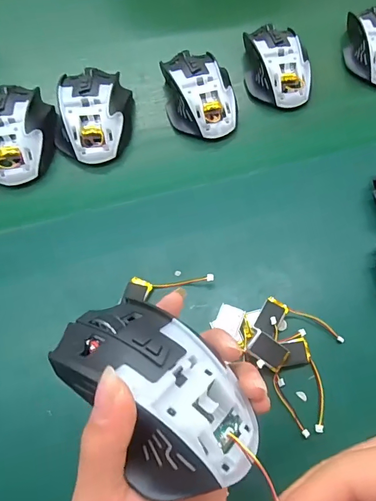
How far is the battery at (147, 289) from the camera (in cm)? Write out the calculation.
Endpoints: (127, 284), (214, 280)
Real size ~ 7.5 cm
Apparent size = sqrt((214 - 127)**2 + (284 - 280)**2) = 87 px
Focal length ~ 390 px
Distance = focal length * real size / apparent size = 390 * 7.5 / 87 = 33.6 cm
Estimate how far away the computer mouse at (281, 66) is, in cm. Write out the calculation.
Endpoints: (271, 24), (271, 105)
Real size ~ 9.2 cm
Apparent size = 105 - 24 = 81 px
Distance = focal length * real size / apparent size = 390 * 9.2 / 81 = 44.3 cm
